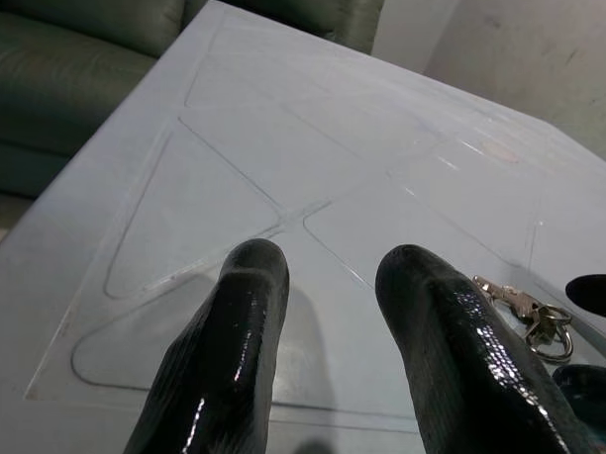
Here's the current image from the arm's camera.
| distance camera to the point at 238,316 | 6.8 centimeters |
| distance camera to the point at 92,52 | 106.6 centimeters |
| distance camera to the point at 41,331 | 10.6 centimeters |
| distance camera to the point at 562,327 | 19.4 centimeters |
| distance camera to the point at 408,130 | 42.0 centimeters |
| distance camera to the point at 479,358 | 6.1 centimeters |
